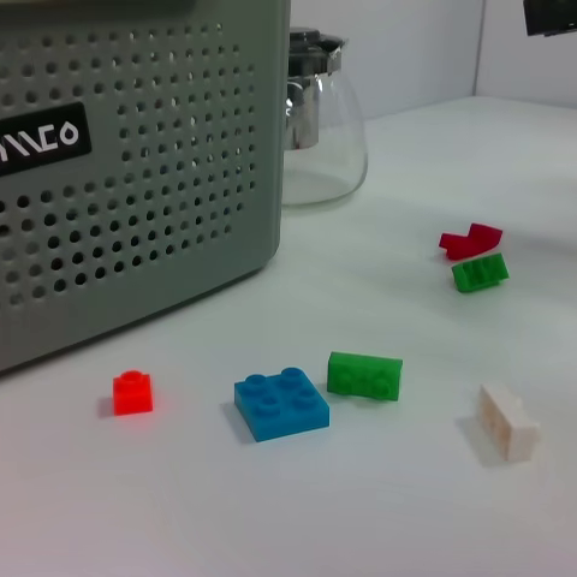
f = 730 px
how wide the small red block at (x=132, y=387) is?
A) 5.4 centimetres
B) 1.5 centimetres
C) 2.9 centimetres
B)
